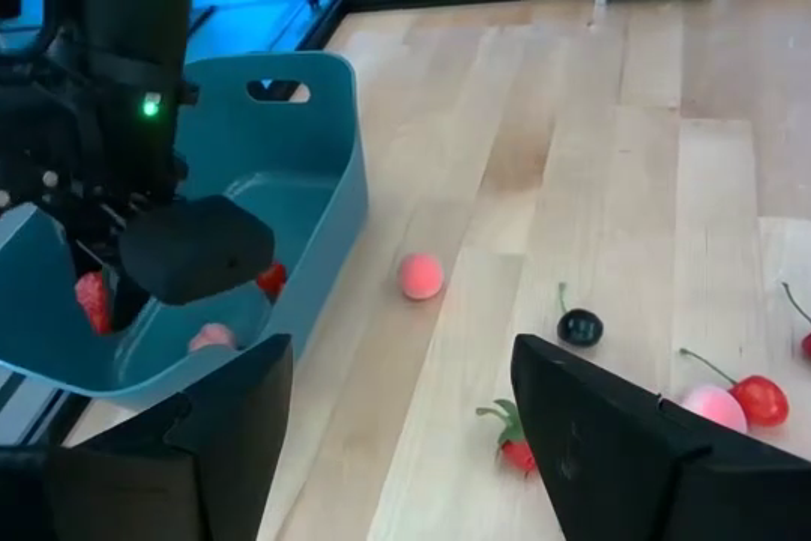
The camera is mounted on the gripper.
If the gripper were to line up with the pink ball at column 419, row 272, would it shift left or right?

It's right for the pink ball at column 419, row 272.

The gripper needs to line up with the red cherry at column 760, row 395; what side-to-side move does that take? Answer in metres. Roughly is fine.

Estimate: 0.19 metres right.

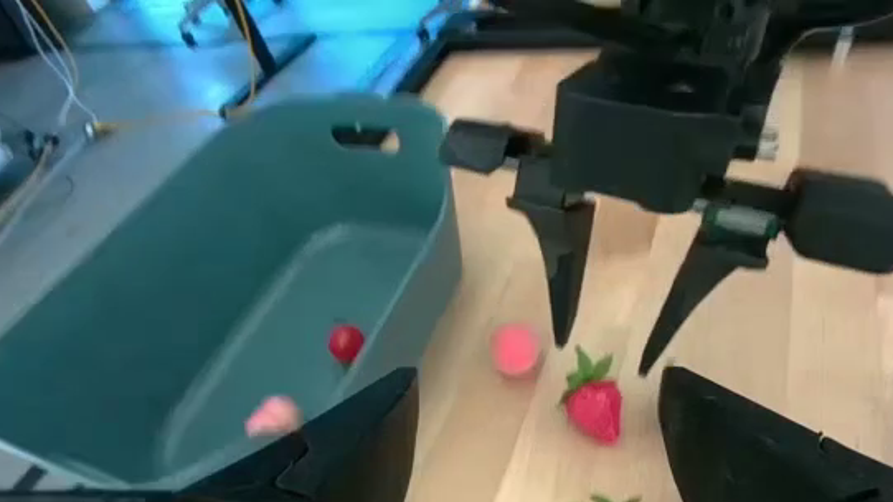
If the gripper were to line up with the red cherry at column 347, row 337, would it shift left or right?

It's left for the red cherry at column 347, row 337.

